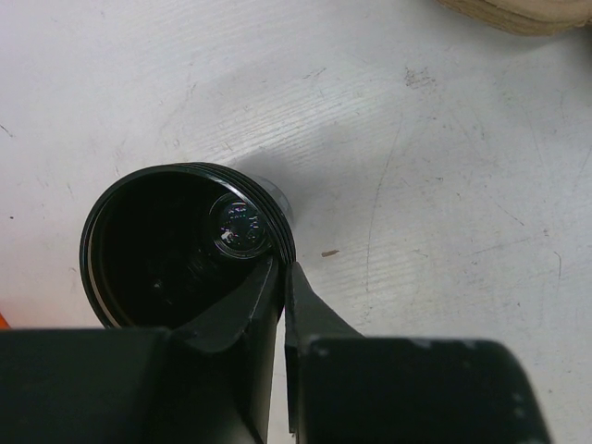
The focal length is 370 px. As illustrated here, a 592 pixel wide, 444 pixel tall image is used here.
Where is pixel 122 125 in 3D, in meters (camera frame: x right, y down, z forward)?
(-0.122, -0.072, 0.258)

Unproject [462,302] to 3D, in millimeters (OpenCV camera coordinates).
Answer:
(121, 55, 260)

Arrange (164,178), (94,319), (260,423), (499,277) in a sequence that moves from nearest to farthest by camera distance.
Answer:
(260,423)
(164,178)
(499,277)
(94,319)

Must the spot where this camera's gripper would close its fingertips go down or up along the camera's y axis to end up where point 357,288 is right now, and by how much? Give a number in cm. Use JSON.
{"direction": "down", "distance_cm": 2.8}

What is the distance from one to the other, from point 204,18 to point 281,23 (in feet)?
0.168

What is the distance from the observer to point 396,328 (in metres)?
0.270

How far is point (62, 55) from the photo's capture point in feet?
0.826

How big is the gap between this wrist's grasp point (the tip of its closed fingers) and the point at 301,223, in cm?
11.3

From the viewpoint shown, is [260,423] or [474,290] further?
[474,290]

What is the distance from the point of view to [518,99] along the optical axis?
9.00 inches

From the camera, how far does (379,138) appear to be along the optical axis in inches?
9.55

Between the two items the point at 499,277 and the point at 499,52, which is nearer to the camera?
the point at 499,52

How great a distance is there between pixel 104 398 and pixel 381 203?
23.6 centimetres

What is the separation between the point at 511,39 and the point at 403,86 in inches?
2.72

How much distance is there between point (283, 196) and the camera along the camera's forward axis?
25.3 cm

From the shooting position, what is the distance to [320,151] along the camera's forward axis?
0.248 meters

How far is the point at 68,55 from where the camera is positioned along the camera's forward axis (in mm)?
251

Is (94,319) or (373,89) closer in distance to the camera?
(373,89)

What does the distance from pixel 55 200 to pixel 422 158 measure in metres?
0.272

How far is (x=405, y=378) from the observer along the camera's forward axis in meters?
0.031

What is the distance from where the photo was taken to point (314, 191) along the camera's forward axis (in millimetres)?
254

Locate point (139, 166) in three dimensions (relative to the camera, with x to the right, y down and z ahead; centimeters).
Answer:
(-11.2, -4.3, 26.3)

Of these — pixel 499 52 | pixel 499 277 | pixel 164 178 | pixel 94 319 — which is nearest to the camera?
pixel 164 178

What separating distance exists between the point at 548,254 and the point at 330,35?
20.8cm

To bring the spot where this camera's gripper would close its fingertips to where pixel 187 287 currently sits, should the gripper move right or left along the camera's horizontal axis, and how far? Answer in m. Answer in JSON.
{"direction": "left", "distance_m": 0.054}

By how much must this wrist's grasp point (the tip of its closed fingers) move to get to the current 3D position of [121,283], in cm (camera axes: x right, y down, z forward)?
(-7.8, 1.0, 2.4)

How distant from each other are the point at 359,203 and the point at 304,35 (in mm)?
115
